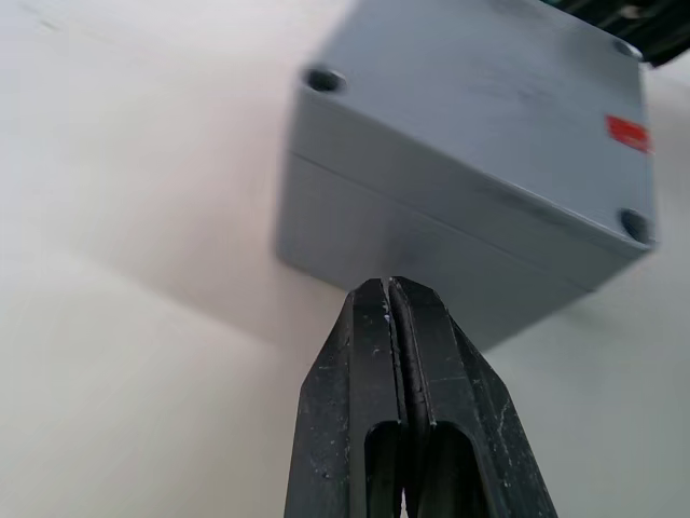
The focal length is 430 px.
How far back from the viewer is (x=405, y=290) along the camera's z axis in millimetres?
87

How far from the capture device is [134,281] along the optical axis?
0.371ft

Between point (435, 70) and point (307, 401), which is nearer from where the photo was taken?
point (307, 401)

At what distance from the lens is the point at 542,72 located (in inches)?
3.93

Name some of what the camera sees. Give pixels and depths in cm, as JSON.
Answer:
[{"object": "lid", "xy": [474, 120], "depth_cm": 8.2}]

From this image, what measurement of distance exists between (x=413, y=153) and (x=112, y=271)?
0.085m

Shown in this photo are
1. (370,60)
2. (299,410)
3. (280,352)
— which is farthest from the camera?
(280,352)

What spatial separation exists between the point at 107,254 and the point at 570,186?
11.3 cm

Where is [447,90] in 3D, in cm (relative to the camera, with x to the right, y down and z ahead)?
(2.1, -3.4, 8.6)

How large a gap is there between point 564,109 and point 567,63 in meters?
0.021

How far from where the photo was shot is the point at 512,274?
9.1 cm

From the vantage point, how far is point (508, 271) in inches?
3.56

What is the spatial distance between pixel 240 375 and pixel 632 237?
9.1 cm

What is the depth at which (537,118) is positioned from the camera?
3.50 inches

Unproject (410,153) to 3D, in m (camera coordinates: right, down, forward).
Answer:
(0.012, -0.019, 0.077)

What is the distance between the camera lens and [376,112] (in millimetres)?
76

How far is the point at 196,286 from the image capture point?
0.116m

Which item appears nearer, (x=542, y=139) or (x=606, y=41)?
(x=542, y=139)
